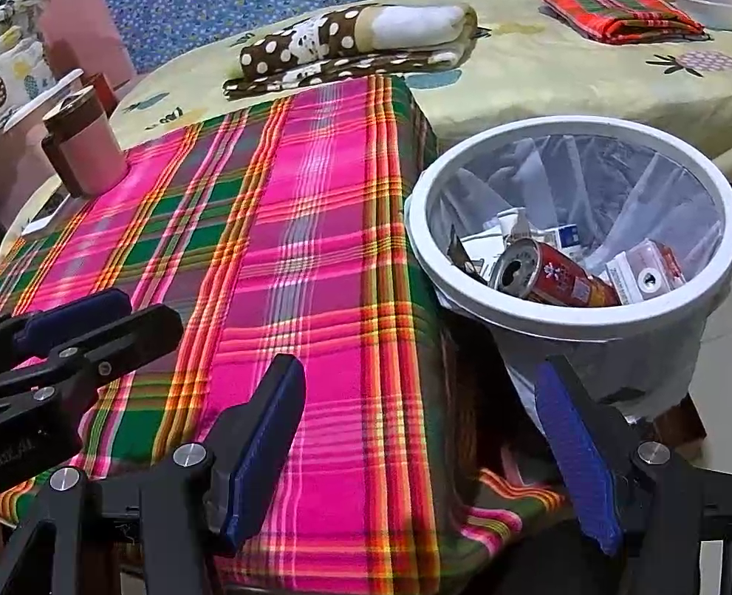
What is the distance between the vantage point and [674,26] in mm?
605

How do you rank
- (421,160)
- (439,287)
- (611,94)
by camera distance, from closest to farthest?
(439,287), (421,160), (611,94)

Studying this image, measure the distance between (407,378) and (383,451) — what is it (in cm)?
4.3

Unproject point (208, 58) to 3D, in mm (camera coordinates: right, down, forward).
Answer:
(-512, -729, 1230)

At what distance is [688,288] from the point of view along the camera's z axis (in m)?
0.204

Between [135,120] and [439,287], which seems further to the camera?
[135,120]

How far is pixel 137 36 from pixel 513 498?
1.794 meters

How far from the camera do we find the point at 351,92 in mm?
519

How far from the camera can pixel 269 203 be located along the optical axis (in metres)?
0.381

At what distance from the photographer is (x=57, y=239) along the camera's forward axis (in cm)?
48.1

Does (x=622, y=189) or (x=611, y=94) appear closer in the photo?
(x=622, y=189)

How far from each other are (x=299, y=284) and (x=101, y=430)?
0.168 m

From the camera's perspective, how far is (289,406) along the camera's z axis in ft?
0.350

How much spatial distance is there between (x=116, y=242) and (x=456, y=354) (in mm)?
355

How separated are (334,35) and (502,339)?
0.721 m

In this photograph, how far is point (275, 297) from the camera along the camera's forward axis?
11.72 inches

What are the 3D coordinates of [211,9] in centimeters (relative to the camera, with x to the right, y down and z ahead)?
(-56.2, -96.5, 128.1)

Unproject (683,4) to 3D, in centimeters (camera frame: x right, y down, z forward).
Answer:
(71.1, -65.5, 68.6)

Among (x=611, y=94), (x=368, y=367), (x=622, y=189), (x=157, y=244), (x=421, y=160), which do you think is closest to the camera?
(x=368, y=367)

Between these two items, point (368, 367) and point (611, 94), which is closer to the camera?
point (368, 367)

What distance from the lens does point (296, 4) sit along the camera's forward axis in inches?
50.23

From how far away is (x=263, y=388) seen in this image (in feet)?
0.341

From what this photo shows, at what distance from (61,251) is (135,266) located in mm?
171
